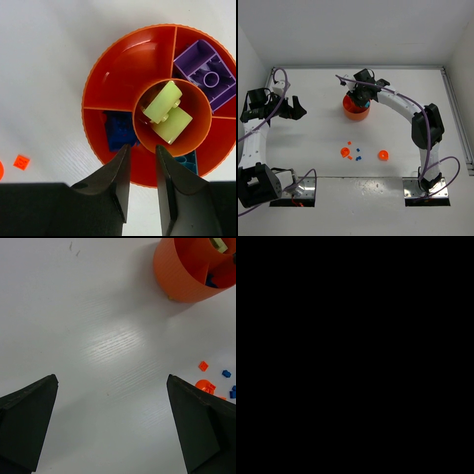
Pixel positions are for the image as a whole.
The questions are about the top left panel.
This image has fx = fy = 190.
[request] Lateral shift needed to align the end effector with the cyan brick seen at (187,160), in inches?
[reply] 1.7 in to the right
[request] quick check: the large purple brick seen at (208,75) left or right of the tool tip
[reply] right
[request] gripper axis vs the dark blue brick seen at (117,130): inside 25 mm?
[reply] no
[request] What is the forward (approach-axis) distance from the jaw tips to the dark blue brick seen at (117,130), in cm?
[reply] 4.9 cm
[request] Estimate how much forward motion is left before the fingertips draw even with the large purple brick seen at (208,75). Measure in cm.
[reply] 5.7 cm
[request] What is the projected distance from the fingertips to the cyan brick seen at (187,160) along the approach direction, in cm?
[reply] 1.1 cm
